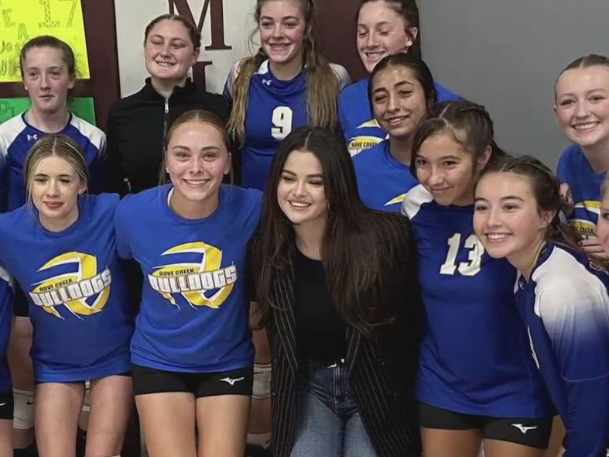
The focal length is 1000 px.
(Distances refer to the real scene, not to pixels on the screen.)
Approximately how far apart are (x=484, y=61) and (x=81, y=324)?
1514 millimetres

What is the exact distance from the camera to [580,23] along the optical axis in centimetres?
320

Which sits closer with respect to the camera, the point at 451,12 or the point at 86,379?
the point at 86,379

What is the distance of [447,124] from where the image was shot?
2.22 meters

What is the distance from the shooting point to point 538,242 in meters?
2.10

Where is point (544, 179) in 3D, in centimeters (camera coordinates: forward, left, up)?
(208, -48, 10)

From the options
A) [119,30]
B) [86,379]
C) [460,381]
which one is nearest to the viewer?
[460,381]

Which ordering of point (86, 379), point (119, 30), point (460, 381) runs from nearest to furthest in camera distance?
1. point (460, 381)
2. point (86, 379)
3. point (119, 30)

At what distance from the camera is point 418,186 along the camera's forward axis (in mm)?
2435

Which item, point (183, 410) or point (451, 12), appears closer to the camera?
point (183, 410)

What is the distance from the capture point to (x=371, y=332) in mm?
2357

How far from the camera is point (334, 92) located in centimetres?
285

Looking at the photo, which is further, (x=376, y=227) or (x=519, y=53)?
(x=519, y=53)

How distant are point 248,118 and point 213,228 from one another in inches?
19.1

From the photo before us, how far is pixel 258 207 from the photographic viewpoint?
2612 mm

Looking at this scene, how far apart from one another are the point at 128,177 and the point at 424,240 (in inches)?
41.2

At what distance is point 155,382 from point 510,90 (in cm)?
148

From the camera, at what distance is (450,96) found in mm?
2768

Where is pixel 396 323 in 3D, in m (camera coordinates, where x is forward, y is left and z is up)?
(2.37, -0.22, -0.22)

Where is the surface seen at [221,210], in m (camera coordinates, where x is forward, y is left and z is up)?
(2.58, 0.21, 0.05)

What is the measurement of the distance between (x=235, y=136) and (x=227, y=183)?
0.14 m

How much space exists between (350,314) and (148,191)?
676 millimetres

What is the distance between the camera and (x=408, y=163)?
8.49 feet
